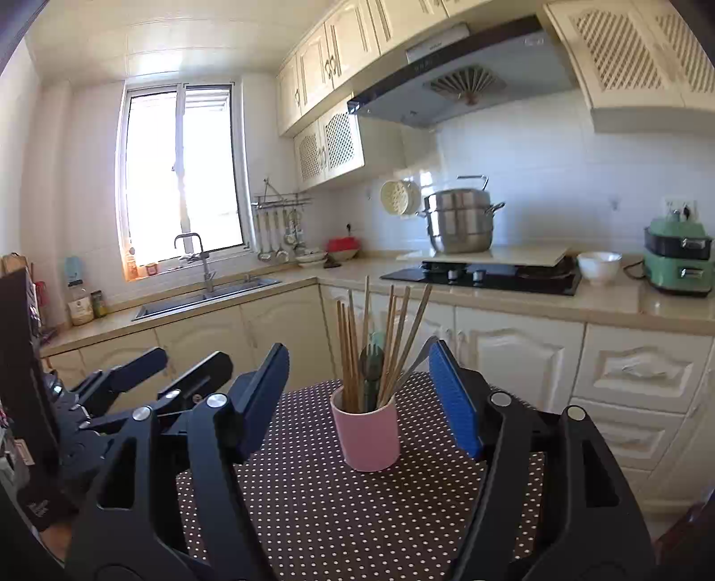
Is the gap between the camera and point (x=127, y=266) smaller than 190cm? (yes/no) Yes
